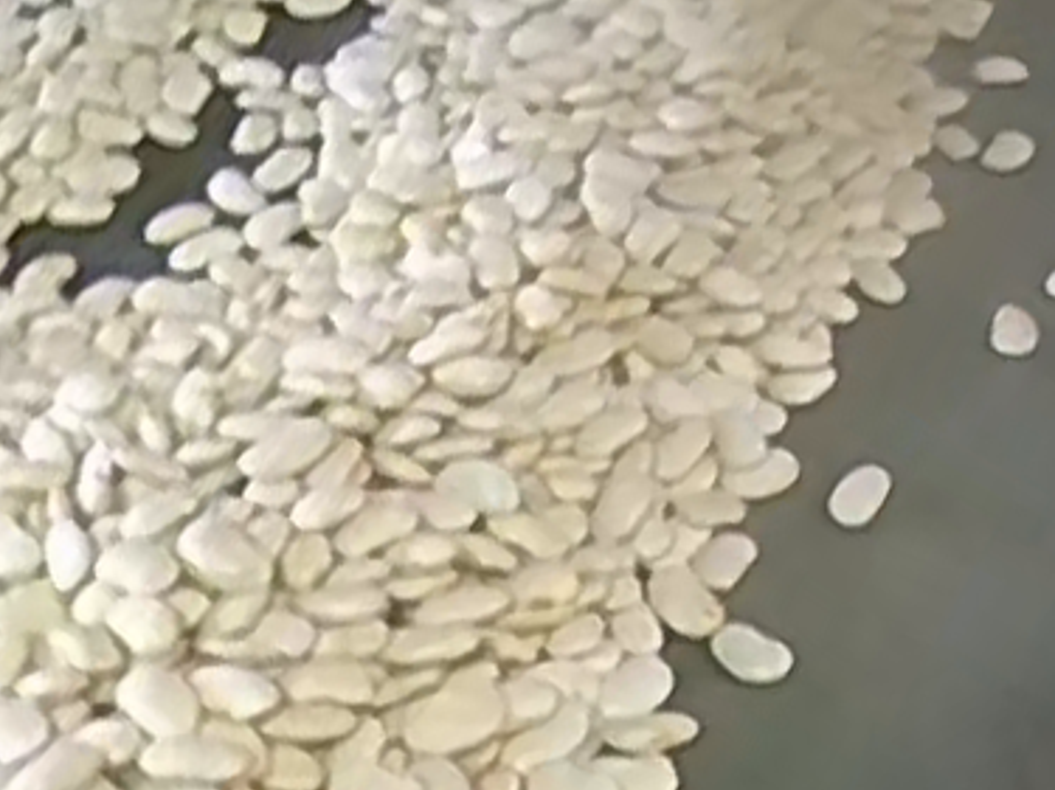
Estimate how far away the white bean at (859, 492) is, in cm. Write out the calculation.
Endpoints: (880, 466), (839, 526)
True size ≈ 2.3 cm
Size in pixels = √((880 − 839)² + (526 − 466)²) = 73 px
Focal length ≈ 1810 px
Depth = focal length × true size / size in pixels = 1810 × 2.3 / 73 = 57.0 cm
